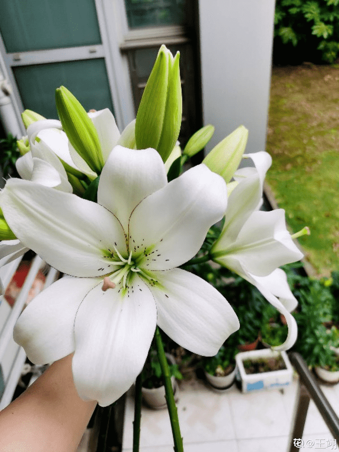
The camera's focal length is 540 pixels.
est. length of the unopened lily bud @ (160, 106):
94 millimeters
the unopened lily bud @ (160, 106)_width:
34 millimeters
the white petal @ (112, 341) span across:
59 millimeters
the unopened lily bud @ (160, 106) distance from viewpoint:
439 millimeters
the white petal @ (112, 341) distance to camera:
417 millimeters
